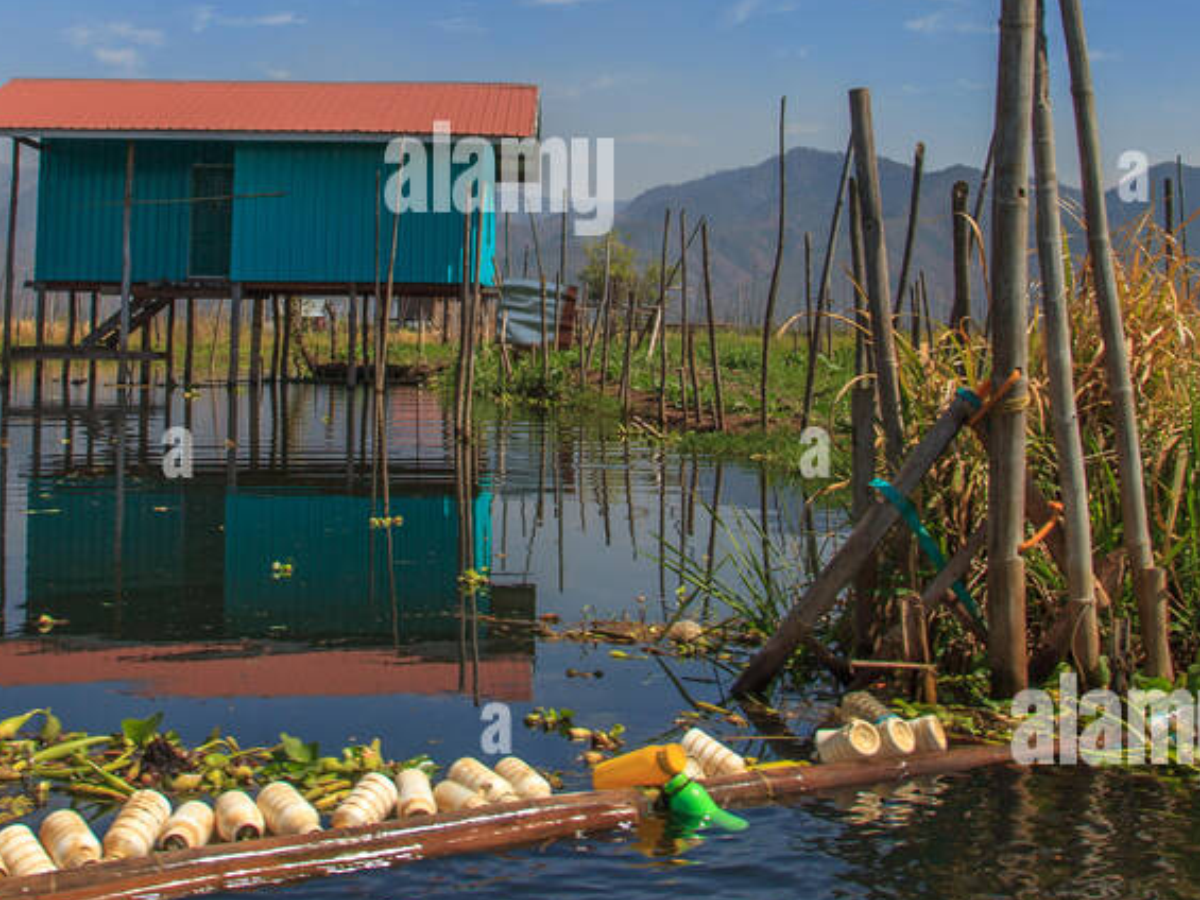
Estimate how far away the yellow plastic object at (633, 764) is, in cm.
649.0
